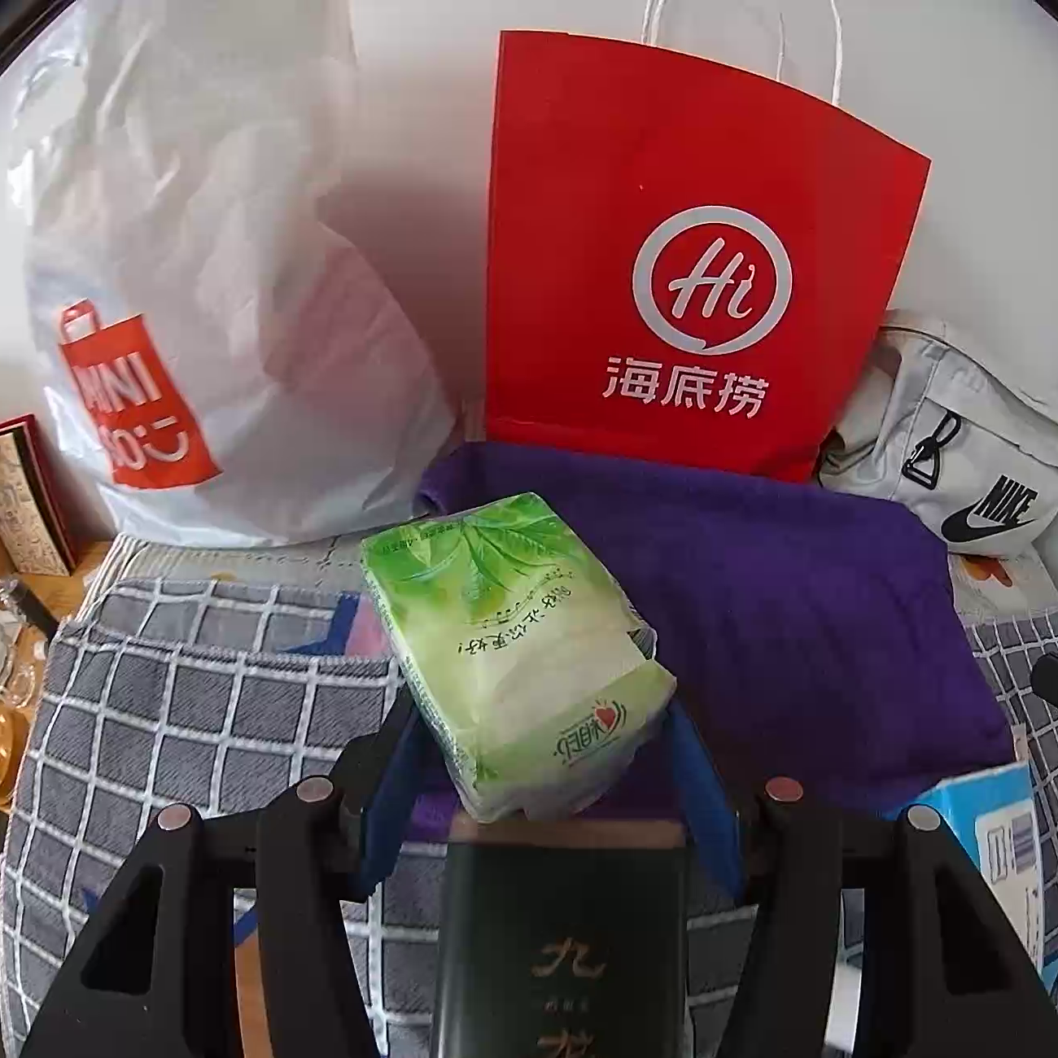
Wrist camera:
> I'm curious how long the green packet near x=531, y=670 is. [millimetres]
I make the green packet near x=531, y=670 about 82 mm.
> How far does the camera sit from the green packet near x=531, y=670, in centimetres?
Roughly 10.2 cm from the viewpoint.
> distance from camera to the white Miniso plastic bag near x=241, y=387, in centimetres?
Approximately 15.8 cm.
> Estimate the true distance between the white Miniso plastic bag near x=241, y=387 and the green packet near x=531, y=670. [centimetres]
Around 15.7 cm.
